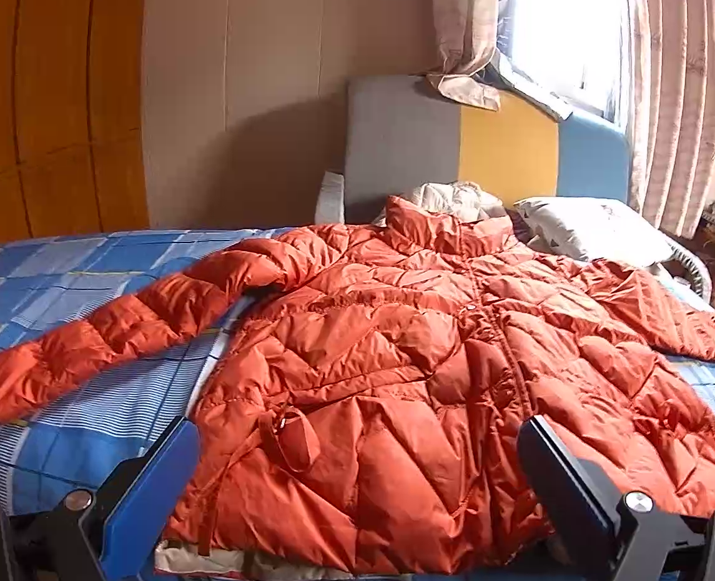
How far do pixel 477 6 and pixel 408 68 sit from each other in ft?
1.299

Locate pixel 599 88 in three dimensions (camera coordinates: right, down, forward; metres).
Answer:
(1.084, -0.933, 1.322)

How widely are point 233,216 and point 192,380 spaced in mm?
1436

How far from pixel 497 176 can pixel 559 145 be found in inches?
11.37

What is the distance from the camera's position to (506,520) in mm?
178

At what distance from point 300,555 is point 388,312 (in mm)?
250

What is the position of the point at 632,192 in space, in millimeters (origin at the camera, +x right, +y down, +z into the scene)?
(1142, -429, 1283)

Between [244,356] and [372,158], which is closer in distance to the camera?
[244,356]

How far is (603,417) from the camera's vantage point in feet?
0.750

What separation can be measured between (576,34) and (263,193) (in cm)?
158.3

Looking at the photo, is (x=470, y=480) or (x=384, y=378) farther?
(x=384, y=378)

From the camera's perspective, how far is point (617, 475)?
0.169 meters

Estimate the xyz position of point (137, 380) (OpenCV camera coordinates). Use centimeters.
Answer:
(-20.2, 7.9, 30.8)

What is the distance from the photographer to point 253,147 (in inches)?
58.95

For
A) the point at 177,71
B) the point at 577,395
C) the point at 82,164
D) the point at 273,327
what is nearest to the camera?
the point at 577,395

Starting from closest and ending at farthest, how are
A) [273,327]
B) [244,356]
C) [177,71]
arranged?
[244,356] < [273,327] < [177,71]

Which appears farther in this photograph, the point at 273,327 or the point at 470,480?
the point at 273,327

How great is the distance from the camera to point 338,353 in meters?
0.327

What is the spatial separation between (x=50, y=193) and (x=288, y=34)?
1054 mm

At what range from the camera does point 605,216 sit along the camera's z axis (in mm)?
969

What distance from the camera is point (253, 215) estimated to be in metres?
1.628

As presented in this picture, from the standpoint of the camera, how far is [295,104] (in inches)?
55.79

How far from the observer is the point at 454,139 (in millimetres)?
1181
